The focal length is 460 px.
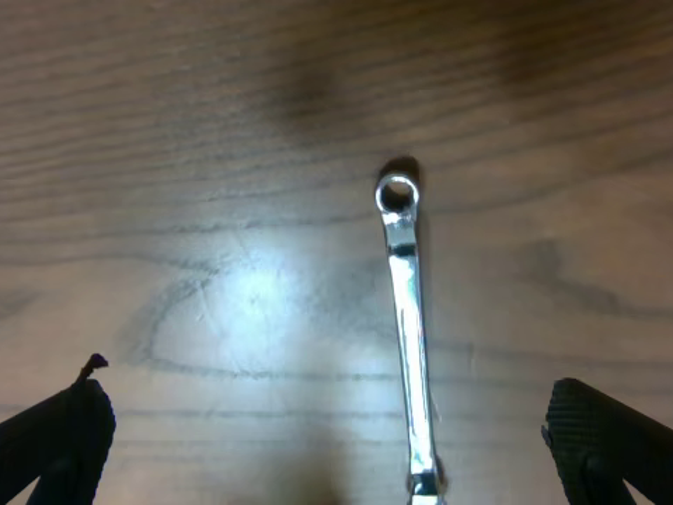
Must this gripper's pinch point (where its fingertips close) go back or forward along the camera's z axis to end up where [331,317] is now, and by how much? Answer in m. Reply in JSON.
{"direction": "forward", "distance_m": 0.092}

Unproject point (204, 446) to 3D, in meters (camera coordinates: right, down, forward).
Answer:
(-0.064, 0.094, 0.217)

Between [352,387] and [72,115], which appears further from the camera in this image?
[352,387]

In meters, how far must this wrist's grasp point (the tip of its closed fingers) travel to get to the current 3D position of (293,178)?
0.095

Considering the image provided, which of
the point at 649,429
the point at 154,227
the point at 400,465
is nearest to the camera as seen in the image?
the point at 649,429

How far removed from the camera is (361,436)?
0.680ft

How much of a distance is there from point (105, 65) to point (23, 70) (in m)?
0.032

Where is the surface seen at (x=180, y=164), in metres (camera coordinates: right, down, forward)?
(-0.058, -0.033, 0.168)

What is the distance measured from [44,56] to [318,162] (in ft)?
0.344

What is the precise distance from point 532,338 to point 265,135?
130 mm

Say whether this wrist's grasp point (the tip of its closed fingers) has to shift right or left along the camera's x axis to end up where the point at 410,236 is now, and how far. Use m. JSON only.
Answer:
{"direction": "right", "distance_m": 0.029}

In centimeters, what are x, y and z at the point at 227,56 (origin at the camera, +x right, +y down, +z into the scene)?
(-3.7, -6.7, 15.3)

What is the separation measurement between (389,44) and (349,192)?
51 millimetres

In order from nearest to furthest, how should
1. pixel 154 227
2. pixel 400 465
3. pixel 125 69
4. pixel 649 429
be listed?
pixel 649 429, pixel 125 69, pixel 154 227, pixel 400 465

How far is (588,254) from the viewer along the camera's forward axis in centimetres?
16.8

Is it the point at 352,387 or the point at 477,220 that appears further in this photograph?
the point at 352,387

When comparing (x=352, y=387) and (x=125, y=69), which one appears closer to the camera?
(x=125, y=69)

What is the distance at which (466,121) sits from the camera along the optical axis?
155mm

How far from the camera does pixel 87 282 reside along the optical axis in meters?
0.190

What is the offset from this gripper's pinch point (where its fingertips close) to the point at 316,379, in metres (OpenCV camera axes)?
(-0.006, 0.021, 0.103)

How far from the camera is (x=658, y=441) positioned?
0.071m

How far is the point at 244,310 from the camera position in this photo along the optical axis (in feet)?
0.619

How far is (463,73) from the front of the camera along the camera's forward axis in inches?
5.89

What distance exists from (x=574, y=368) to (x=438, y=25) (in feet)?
0.462

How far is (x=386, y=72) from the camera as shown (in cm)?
15.1

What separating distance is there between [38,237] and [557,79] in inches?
8.06

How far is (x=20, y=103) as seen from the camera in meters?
0.165
